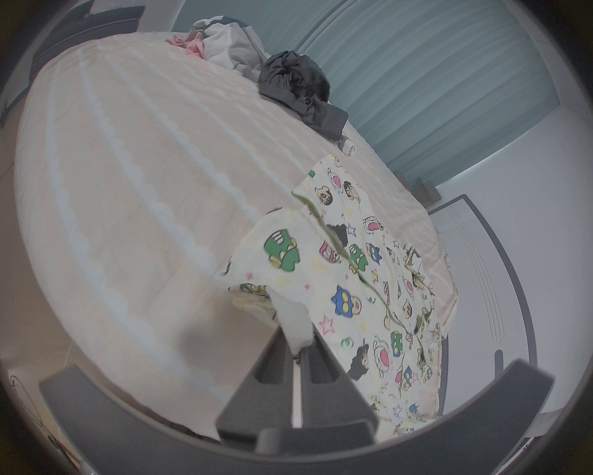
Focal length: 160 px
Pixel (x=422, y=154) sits 115.7 centimetres from the camera.
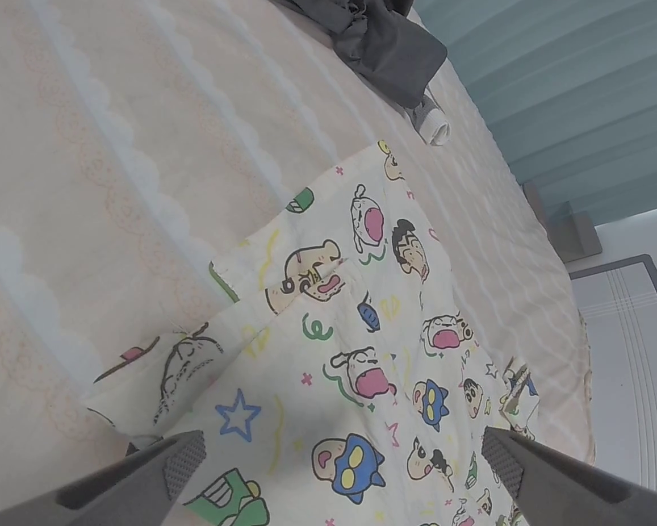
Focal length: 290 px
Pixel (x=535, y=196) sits 129.5 centimetres from the camera.
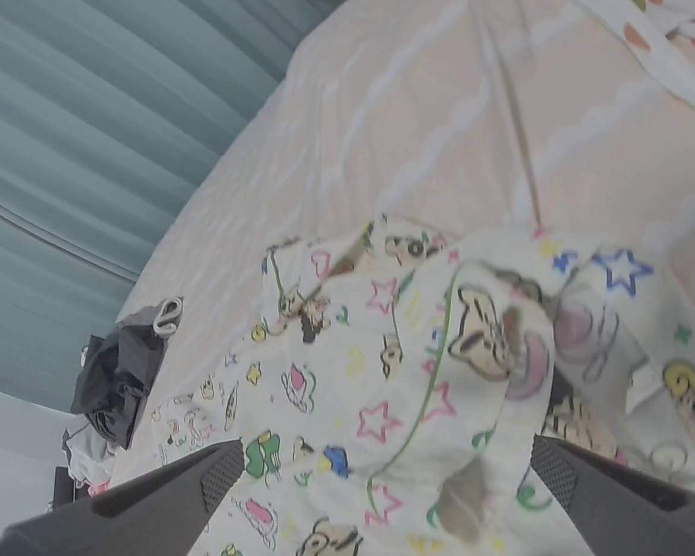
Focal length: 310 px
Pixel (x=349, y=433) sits 18.8 centimetres from the camera.
